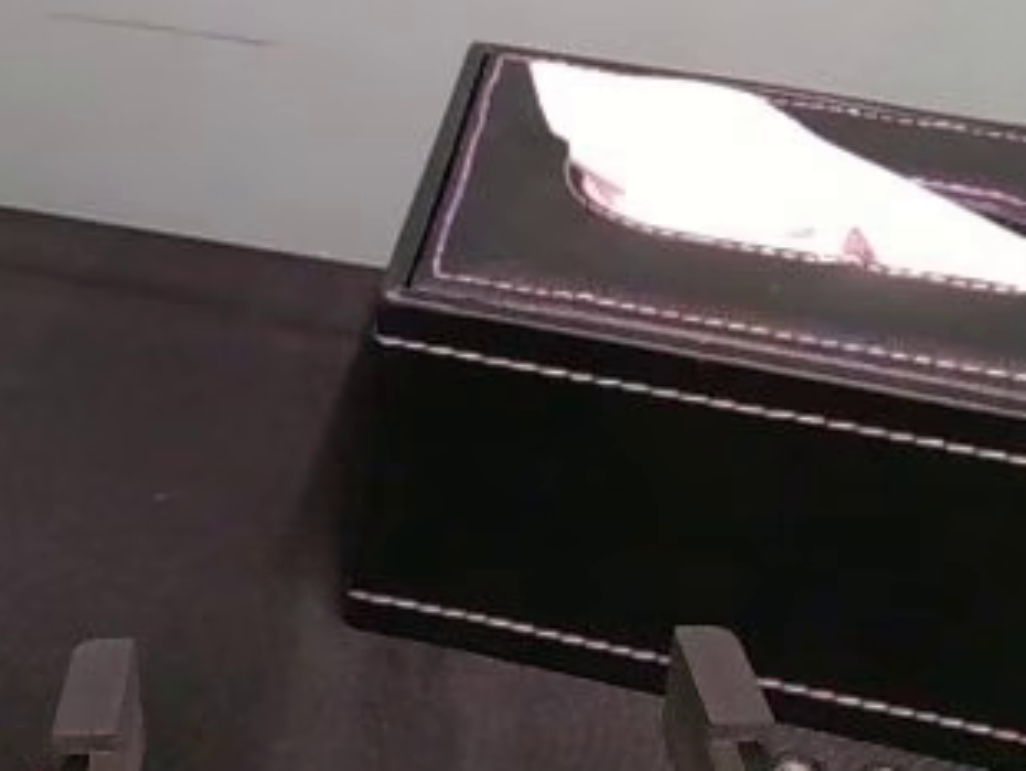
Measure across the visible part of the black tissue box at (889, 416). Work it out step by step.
Actual size ≈ 15.0 cm
Endpoints: (833, 725), (944, 116)
Size in the image = √((944 − 833)² + (725 − 116)²) = 619 px
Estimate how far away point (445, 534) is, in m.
0.282
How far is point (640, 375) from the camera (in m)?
0.247
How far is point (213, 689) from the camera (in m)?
0.288
